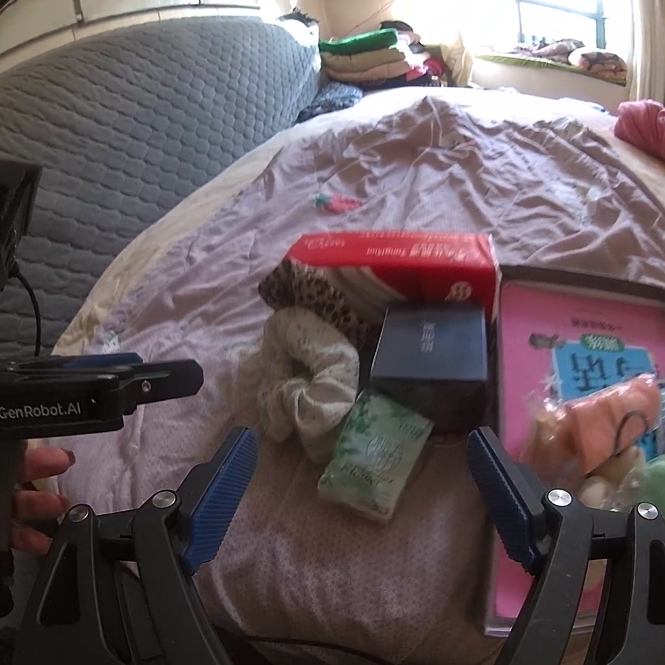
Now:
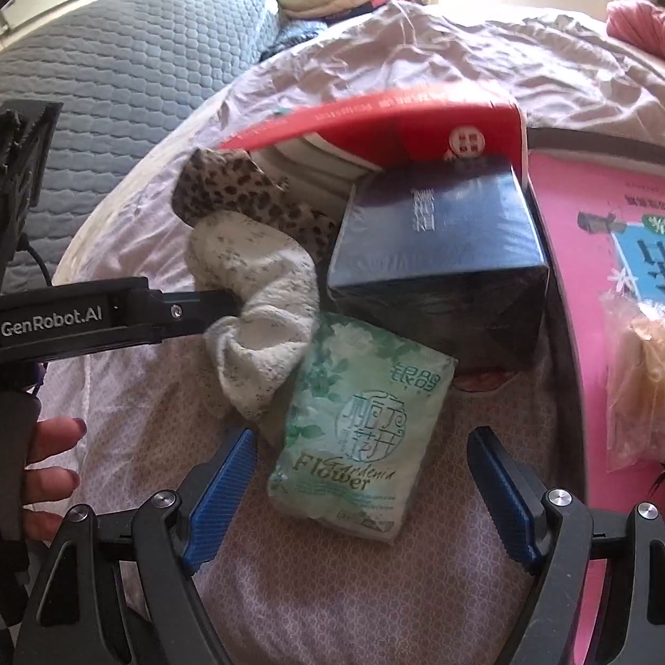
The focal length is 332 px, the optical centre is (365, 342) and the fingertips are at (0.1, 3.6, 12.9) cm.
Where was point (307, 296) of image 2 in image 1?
[354, 376]
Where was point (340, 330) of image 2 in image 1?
[374, 399]
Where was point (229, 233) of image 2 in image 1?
[304, 325]
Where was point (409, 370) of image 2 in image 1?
[407, 425]
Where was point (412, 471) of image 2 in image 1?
[402, 482]
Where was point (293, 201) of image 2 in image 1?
[347, 309]
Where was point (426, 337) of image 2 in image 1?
[419, 409]
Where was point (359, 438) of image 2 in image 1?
[378, 457]
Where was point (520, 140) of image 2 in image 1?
[494, 292]
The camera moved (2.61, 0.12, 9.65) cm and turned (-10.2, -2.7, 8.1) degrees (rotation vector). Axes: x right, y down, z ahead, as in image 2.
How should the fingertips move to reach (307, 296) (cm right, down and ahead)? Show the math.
Same point in image 1: (354, 376)
Lens distortion: small
Corrected for the turn = (354, 376) rotated by (10.2, 2.7, -8.1) degrees = (370, 317)
Shift in x = 370 - 307 = 63 px
Pixels from centre = 370 - 365 = 5 px
Depth = (focal length * move right - pixels from centre * move ahead) / shift = (332 * 2.61 - 5 * 9.65) / 63 = (866.52 - 48.25) / 63 = 818.27 / 63 = 13.0 cm
Right of the camera = (x - centre x) * depth / focal length = (307 - 365) * 13.0 / 332 = -2.3 cm
Down from the camera = (y - centre y) * depth / focal length = (296 - 342) * 13.0 / 332 = -1.8 cm
Offset = (right, down, depth) - fingertips = (-2.3, -1.8, 13.0) - (0.1, 3.6, 12.9) = (-2.4, -5.4, 0.1) cm
Would the fingertips close on that exact spot? no
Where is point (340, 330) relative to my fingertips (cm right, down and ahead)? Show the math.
Same point in image 1: (374, 399)
Lens distortion: small
Corrected for the turn = (374, 399) rotated by (10.2, 2.7, -8.1) degrees = (393, 337)
Shift in x = 393 - 340 = 53 px
Pixels from centre = 393 - 365 = 28 px
Depth = (focal length * move right - pixels from centre * move ahead) / shift = (332 * 2.61 - 28 * 9.65) / 53 = (866.52 - 270.2) / 53 = 596.32 / 53 = 11.3 cm
Right of the camera = (x - centre x) * depth / focal length = (340 - 365) * 11.3 / 332 = -0.9 cm
Down from the camera = (y - centre y) * depth / focal length = (330 - 342) * 11.3 / 332 = -0.4 cm
Offset = (right, down, depth) - fingertips = (-0.9, -0.4, 11.3) - (0.1, 3.6, 12.9) = (-1.0, -4.0, -1.6) cm
Would the fingertips close on that exact spot? no
